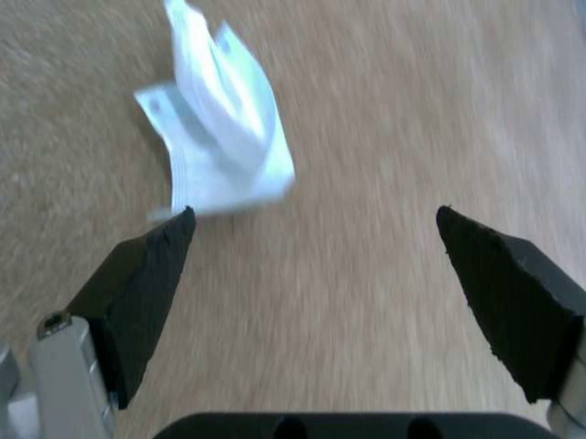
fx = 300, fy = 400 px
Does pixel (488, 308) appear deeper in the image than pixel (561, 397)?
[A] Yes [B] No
A

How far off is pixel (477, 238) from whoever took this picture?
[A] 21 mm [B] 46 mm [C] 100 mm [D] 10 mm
C

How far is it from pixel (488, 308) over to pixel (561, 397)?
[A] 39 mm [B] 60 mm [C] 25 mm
C

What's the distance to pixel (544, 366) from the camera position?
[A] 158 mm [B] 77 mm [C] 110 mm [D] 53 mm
B

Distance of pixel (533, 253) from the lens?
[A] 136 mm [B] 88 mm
B

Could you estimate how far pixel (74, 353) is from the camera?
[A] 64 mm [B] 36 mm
A

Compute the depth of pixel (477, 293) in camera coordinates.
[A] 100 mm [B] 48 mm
A

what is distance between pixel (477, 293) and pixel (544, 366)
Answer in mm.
25 mm

